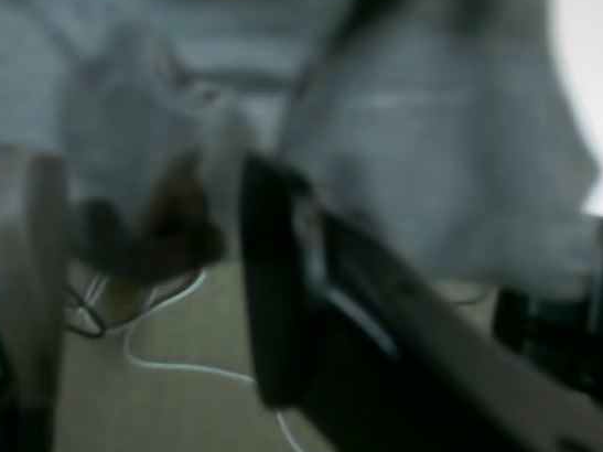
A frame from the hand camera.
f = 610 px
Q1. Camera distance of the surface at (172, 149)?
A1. It's roughly 11.6 cm from the lens.

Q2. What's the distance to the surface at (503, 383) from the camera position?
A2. The camera is 6.8 cm from the surface at (503, 383).

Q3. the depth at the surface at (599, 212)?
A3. 16.1 cm, roughly.

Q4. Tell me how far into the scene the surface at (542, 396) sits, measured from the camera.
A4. Roughly 6.8 cm from the viewpoint.

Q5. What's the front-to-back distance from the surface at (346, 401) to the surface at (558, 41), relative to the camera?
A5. About 7.2 cm.

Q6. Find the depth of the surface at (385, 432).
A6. It's about 7.8 cm away.

